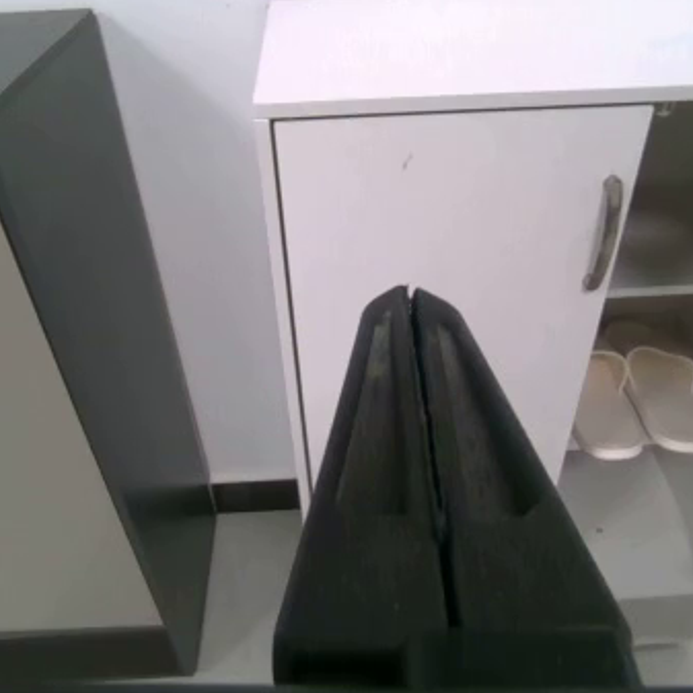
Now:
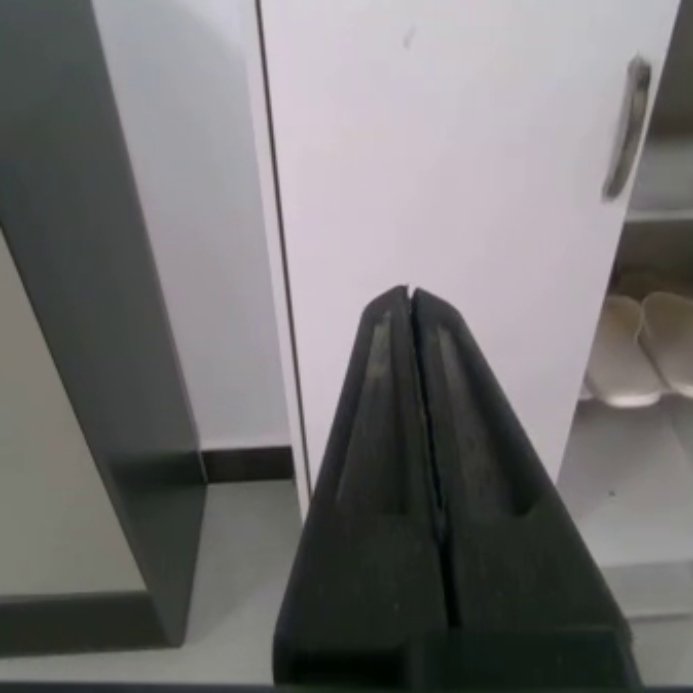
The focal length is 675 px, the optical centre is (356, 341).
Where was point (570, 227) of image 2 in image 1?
[554, 313]
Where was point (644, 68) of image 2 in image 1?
[618, 182]
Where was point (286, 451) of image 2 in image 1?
[292, 483]
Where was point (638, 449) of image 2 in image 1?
[626, 487]
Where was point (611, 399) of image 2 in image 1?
[597, 452]
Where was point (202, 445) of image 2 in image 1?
[212, 478]
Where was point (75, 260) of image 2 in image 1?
[100, 331]
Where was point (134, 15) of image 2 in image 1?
[153, 97]
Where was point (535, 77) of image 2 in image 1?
[520, 191]
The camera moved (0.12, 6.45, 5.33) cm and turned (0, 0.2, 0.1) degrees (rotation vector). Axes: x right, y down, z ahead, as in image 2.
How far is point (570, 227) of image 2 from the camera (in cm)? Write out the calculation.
Match in image 1: (554, 313)
Lens distortion: small
Without the rotation = (554, 313) rotated by (0, -0.2, -0.1) degrees = (551, 313)
Parallax in y = 313 - 227 = 86 px
Pixels from centre = 313 - 341 = -28 px
Depth = (focal length · move down - pixels from centre · move ahead) / parallax = (675 · 6.45 - (-28) · 5.33) / 86 = (4353.75 - (-149.24)) / 86 = 4502.99 / 86 = 52.4 cm
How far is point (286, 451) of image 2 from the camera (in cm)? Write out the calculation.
Match in image 1: (292, 483)
Lens distortion: small
Without the rotation = (292, 483) rotated by (0, -0.2, -0.1) degrees = (290, 483)
Parallax in y = 483 - 451 = 32 px
Pixels from centre = 483 - 341 = 142 px
Depth = (focal length · move down - pixels from centre · move ahead) / parallax = (675 · 6.45 - 142 · 5.33) / 32 = (4353.75 - 756.86) / 32 = 3596.89 / 32 = 112.4 cm
